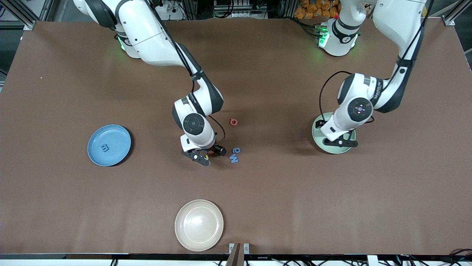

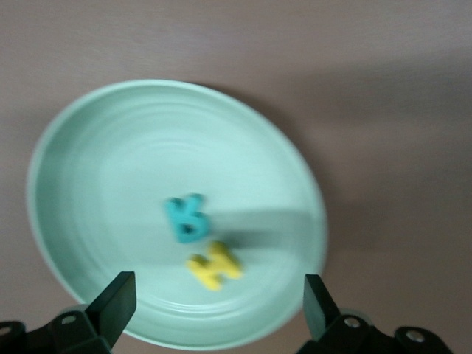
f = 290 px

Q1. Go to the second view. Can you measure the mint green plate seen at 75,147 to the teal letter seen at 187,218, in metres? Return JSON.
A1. {"result_m": 0.091}

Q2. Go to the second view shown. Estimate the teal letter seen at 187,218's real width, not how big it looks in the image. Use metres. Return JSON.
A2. {"result_m": 0.025}

